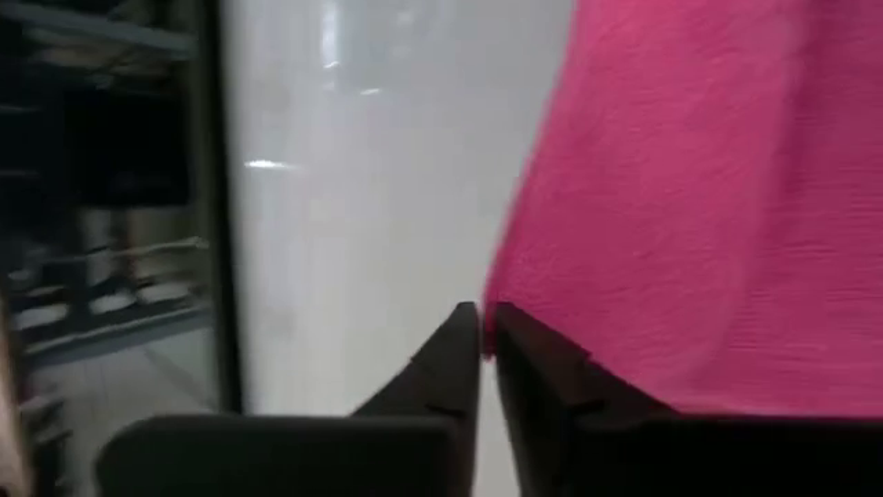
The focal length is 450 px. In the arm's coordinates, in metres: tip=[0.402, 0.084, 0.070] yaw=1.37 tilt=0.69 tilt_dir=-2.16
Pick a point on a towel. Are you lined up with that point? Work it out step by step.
Towel: pixel (691, 253)
Spot straight below the gripper: (588, 289)
Offset right in the picture: about 0.033 m
Offset up in the picture: about 0.016 m
Picture right, in the arm's axes = (cos(yaw), sin(yaw)) = (cos(1.37), sin(1.37)) = (0.199, 0.980)
Picture up, in the arm's axes = (-sin(yaw), cos(yaw)) = (-0.980, 0.199)
Move = offset right * picture right + offset up * picture up = 0.033 * (0.199, 0.980) + 0.016 * (-0.980, 0.199) = (-0.009, 0.036) m
Goal = tip + move = (0.402, 0.084) + (-0.009, 0.036) = (0.393, 0.120) m
Length of the move = sqrt((-0.009)^2 + 0.036^2) = 0.037 m
Lined up (within 0.02 m)? 0.037 >= 0.02, so no
